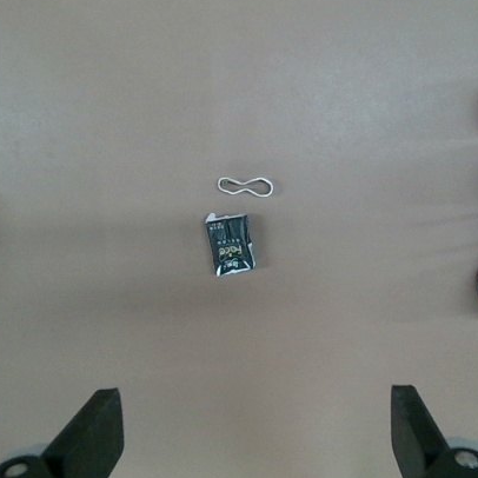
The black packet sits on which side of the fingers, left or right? Pretty sure it's left.
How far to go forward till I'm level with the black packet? About 42.6 centimeters along the axis.
